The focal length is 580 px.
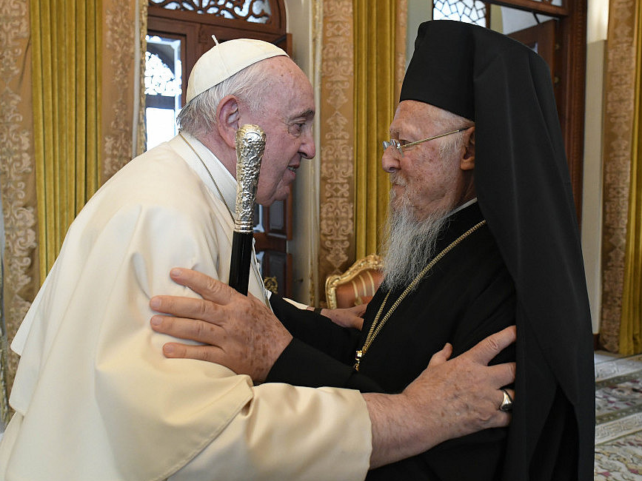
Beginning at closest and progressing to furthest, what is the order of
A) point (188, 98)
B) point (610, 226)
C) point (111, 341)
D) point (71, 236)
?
point (111, 341) → point (71, 236) → point (188, 98) → point (610, 226)

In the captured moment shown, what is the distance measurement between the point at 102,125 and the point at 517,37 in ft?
15.8

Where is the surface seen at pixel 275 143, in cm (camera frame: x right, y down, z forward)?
(-14, -30, 180)

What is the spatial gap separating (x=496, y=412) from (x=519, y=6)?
17.7 ft

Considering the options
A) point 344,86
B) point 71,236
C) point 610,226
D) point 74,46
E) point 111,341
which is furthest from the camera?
point 610,226

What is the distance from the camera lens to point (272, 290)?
4.66m

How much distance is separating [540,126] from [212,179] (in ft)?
2.90

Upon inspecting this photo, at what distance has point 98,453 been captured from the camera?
1.12m

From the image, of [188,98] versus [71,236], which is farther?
[188,98]

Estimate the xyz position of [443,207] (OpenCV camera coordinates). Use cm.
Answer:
(40, -11, 189)

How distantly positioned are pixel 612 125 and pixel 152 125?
470 centimetres

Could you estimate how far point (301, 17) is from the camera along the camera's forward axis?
455 centimetres

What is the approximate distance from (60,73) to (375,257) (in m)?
2.36

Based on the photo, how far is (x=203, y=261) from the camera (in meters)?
1.28

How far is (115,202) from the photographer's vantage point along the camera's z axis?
4.43ft

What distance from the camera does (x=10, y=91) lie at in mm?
3372

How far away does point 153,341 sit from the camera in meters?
1.16

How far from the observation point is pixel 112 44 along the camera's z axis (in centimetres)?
359

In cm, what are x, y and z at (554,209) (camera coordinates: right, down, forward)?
(57, -8, 143)

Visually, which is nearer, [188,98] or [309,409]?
[309,409]

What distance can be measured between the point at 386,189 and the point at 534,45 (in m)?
3.06

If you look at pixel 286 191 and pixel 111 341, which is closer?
pixel 111 341

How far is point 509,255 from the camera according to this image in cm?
137
